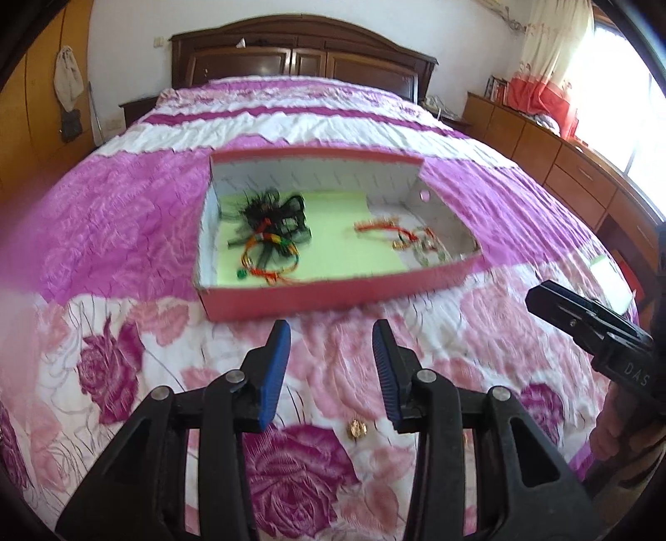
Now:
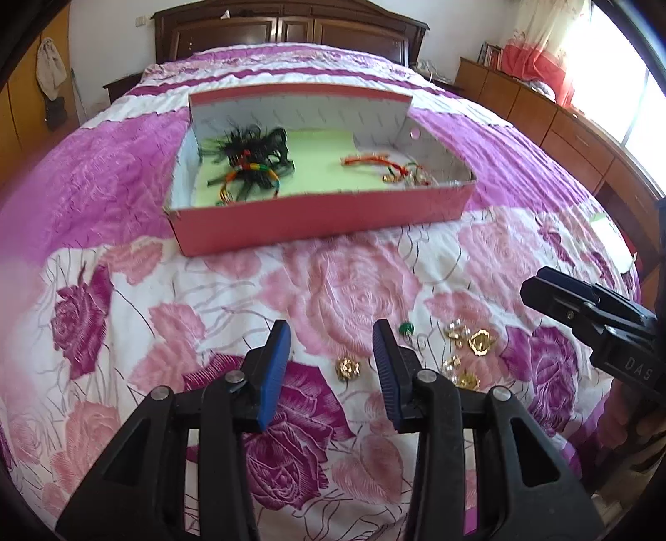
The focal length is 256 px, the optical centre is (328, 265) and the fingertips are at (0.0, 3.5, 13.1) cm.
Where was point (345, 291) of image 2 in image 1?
[356, 362]
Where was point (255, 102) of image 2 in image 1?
[274, 163]
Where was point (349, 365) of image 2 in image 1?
[358, 426]
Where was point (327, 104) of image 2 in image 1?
[343, 168]
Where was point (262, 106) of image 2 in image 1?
[281, 167]
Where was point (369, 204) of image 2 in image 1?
[381, 284]
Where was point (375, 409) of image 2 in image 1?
[378, 462]
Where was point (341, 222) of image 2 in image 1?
[354, 298]
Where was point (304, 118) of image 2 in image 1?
[320, 181]
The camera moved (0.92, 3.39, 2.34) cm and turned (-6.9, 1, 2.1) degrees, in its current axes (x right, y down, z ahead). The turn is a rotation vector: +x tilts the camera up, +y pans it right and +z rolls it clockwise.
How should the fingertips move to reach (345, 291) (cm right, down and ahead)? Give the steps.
In image 1: (356, 362)
Lens distortion: too large to triangulate
Depth ≈ 17.4 cm
Right of the camera = (x − centre x) × depth ÷ focal length = (345 − 328) × 17.4 ÷ 256 = 1.2 cm
Down from the camera = (y − centre y) × depth ÷ focal length = (291 − 265) × 17.4 ÷ 256 = 1.8 cm
From the fingertips = (right, down, depth) − fingertips = (1.2, 1.8, 17.4) − (0.0, 3.5, 13.1) = (1.2, -1.7, 4.3) cm
Between the fingers? no
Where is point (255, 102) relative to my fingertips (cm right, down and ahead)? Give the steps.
In image 1: (274, 163)
Lens distortion: too large to triangulate
Depth ≈ 23.0 cm
Right of the camera ≈ -8.0 cm
Down from the camera ≈ -17.8 cm
From the fingertips = (right, down, depth) − fingertips = (-8.0, -17.8, 23.0) − (0.0, 3.5, 13.1) = (-8.0, -21.3, 9.9) cm
Between the fingers? no
